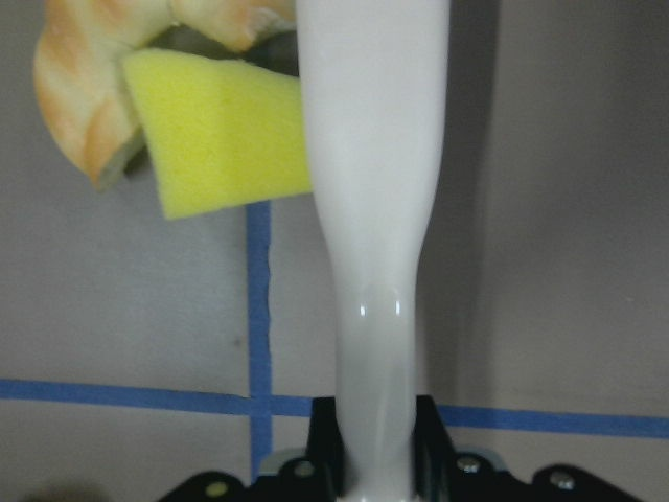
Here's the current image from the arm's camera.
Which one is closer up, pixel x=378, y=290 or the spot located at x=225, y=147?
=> Pixel x=378, y=290.
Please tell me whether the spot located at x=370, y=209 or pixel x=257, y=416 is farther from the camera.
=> Pixel x=257, y=416.
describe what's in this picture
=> A wrist-camera view of a black gripper with a smooth white handle-like object between its jaws, over a pale surface marked with crossing blue tape lines, with a yellow sponge-like piece and a golden-brown bread-like item at the upper left.
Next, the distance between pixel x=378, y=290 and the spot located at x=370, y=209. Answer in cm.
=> 2.2cm.
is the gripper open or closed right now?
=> It's closed around something, with its black jaws on either side of a smooth white handle-like object.
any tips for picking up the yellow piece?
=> It looks like soft sponge or foam, so a light pinch across its edges should do, keeping clear of the bread-like item touching it.
